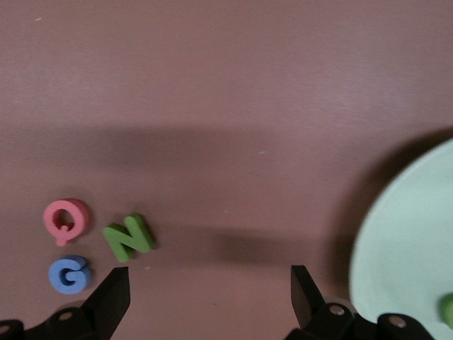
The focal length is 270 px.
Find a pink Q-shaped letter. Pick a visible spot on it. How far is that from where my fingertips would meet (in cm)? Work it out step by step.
Where the fingertips would meet: pixel (210, 270), depth ≈ 16.4 cm
Pink Q-shaped letter: pixel (61, 231), depth ≈ 21.4 cm
Ahead = object depth − fingertip depth = 21.4 − 16.4 = 5.0 cm
Right of the fingertips ≈ -12.0 cm
Down from the fingertips ≈ -1.2 cm
Distance = √(ahead² + right² + down²) = √(5.0² + (-12.0)² + (-1.2)²) = 13.1 cm
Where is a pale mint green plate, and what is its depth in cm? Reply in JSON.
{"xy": [401, 262], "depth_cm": 20.2}
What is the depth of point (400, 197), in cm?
19.3
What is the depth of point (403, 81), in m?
0.186
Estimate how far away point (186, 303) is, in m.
0.226
